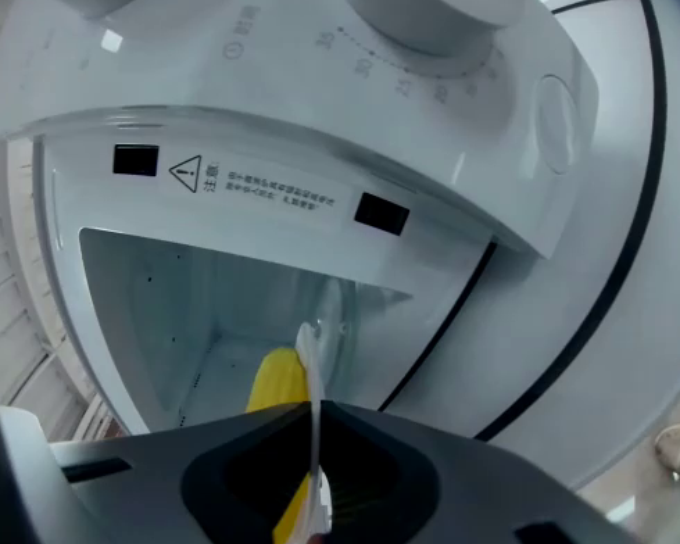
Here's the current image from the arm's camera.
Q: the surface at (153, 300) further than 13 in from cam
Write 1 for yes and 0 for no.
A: 0
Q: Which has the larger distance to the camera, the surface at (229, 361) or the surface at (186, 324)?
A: surface at (229, 361)
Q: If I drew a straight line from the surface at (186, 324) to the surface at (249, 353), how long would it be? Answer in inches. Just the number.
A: 5.4
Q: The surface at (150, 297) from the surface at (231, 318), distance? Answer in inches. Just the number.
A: 8.1
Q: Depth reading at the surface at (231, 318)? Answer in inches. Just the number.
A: 14.7
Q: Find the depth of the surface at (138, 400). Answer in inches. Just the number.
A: 5.1
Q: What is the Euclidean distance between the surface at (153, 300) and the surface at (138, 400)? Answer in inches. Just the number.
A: 4.4
